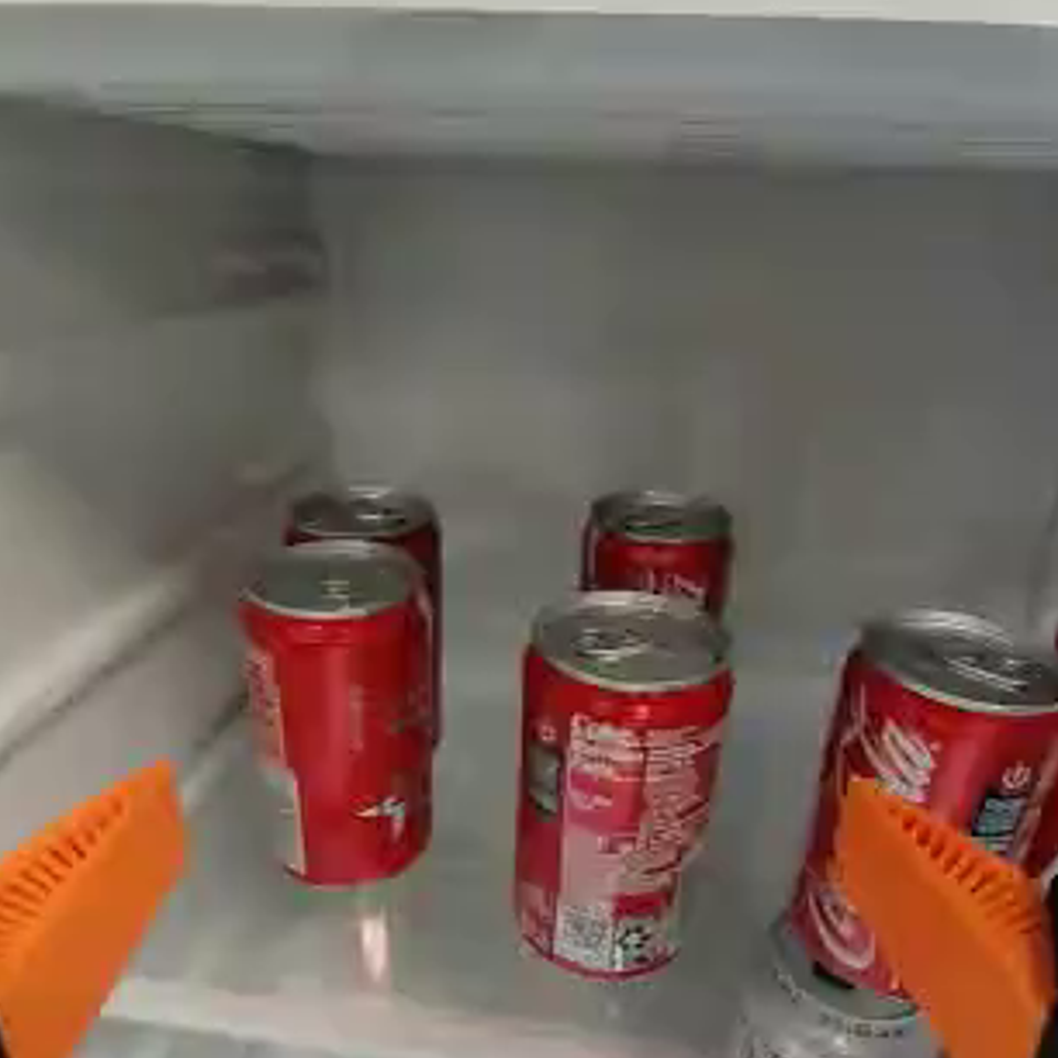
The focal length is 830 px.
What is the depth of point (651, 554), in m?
0.296
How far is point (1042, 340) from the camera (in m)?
0.365
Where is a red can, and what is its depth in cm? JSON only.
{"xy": [620, 793], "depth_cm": 21.3}
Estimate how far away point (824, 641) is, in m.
0.438
